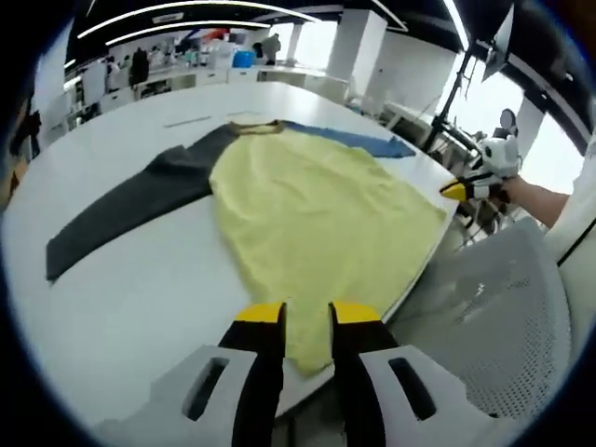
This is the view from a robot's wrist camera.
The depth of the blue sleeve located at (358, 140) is 490mm.
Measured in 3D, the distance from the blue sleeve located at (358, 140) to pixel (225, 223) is 425mm.
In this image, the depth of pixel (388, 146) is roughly 519mm.
